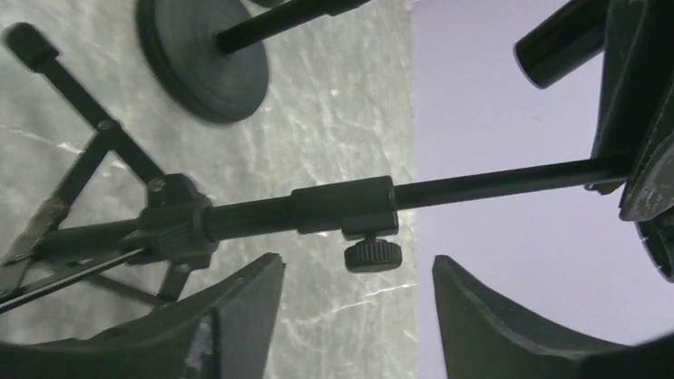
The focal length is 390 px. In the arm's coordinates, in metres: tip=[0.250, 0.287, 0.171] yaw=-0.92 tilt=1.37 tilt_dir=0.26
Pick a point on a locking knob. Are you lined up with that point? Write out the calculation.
Locking knob: at (375, 254)
Where the gripper would land if lowered straight down: (354, 265)
Error right in the image ≈ -0.003 m
Error up in the image ≈ 0.002 m
Image right, in the arm's axes = (cos(yaw), sin(yaw)) = (cos(-0.92), sin(-0.92)) = (0.606, -0.796)
Image up, in the arm's axes = (-sin(yaw), cos(yaw)) = (0.796, 0.606)
Move = error right × image right + error up × image up = -0.003 × (0.606, -0.796) + 0.002 × (0.796, 0.606) = (0.000, 0.004) m
Goal = tip + move = (0.250, 0.287) + (0.000, 0.004) = (0.250, 0.291) m
Length of the move = √(0.000² + 0.004²) = 0.004 m
Lined up (within 0.02 m)? 0.004 < 0.02, so yes
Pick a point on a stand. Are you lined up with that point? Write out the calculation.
Stand: at (206, 54)
Where the gripper would land if lowered straight down: (354, 265)
Error right in the image ≈ 0.031 m (measured parallel to the ground, though from here the point appears left of the landing spot)
Error up in the image ≈ 0.166 m
Image right, in the arm's axes = (cos(yaw), sin(yaw)) = (cos(-0.92), sin(-0.92)) = (0.606, -0.796)
Image up, in the arm's axes = (-sin(yaw), cos(yaw)) = (0.796, 0.606)
Move = error right × image right + error up × image up = 0.031 × (0.606, -0.796) + 0.166 × (0.796, 0.606) = (0.151, 0.076) m
Goal = tip + move = (0.250, 0.287) + (0.151, 0.076) = (0.401, 0.363) m
Length of the move = √(0.151² + 0.076²) = 0.169 m
Lined up (within 0.02 m)? 0.169 ≥ 0.02, so no
